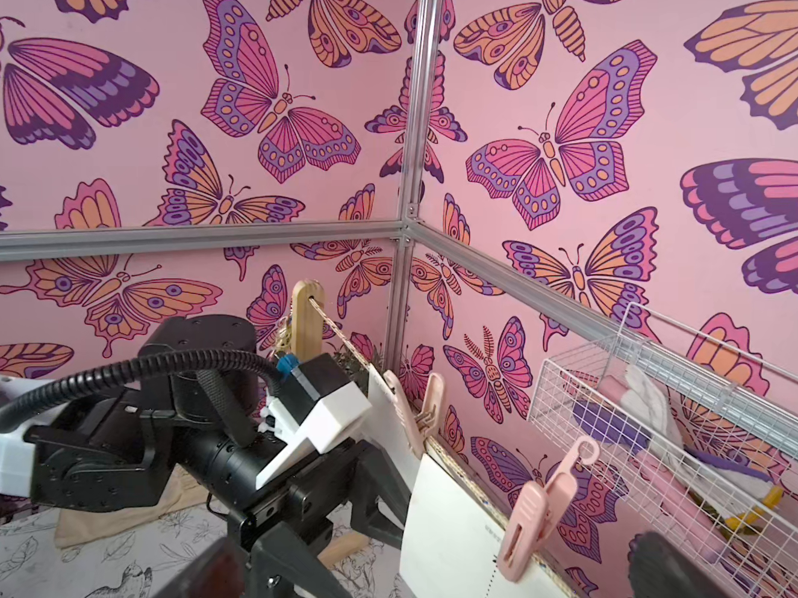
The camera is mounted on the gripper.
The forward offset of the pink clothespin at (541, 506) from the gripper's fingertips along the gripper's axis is 0.073 m.
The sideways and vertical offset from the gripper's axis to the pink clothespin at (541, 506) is 0.048 m to the right and 0.066 m down.
